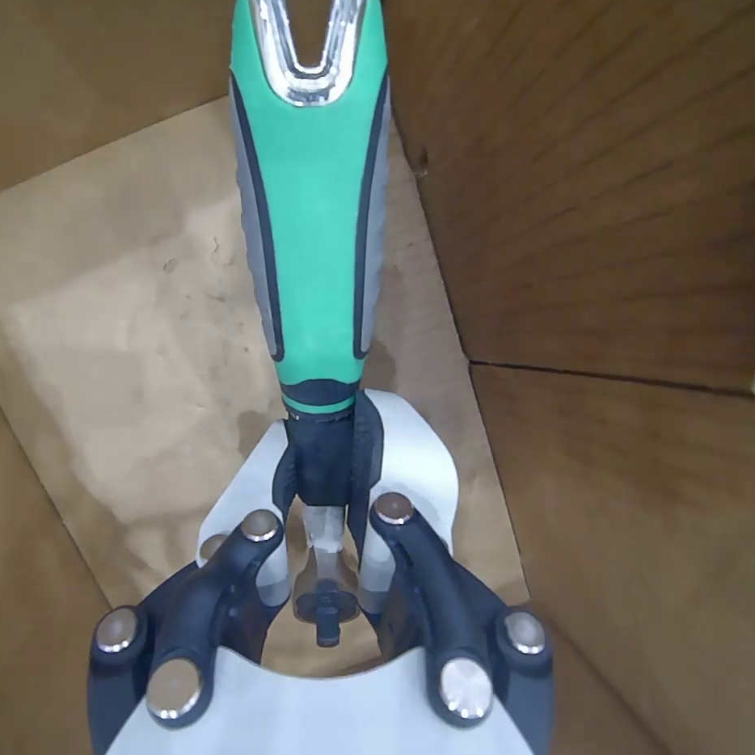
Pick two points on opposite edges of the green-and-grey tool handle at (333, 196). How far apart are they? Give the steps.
Real span ≈ 2.8 cm
Opposite edges: (241, 196), (384, 196)
Span in pixels = 384 - 241 = 143 px
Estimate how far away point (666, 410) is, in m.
0.089
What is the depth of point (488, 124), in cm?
10.5
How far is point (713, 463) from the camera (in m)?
0.082
